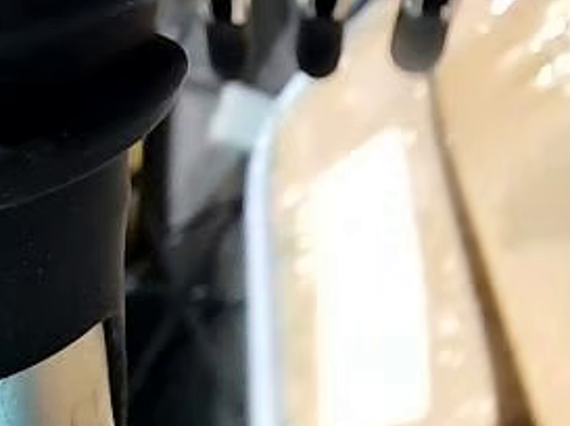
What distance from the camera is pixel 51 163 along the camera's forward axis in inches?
2.12

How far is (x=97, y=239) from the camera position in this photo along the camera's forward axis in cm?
6.9

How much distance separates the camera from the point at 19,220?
0.195 ft

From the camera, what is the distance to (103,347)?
0.080m

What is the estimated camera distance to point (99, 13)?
0.053 m

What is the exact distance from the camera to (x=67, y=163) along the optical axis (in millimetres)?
55
